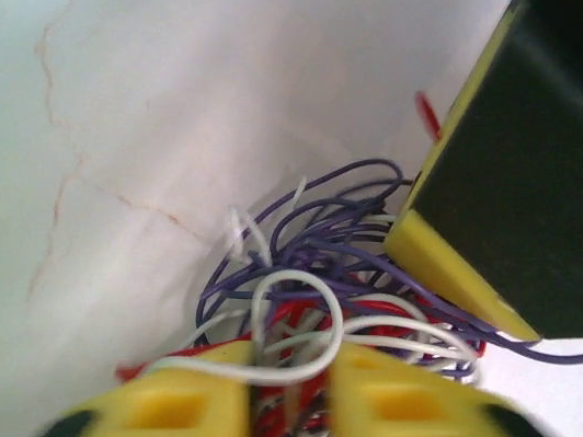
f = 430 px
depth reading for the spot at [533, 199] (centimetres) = 7.0
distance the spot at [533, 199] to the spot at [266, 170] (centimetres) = 8.8
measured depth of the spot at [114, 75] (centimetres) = 14.3
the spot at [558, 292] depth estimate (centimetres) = 7.4
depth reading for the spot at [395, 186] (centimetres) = 14.4
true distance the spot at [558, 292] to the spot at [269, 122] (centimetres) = 10.2
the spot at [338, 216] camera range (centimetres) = 13.3
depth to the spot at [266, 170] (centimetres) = 14.3
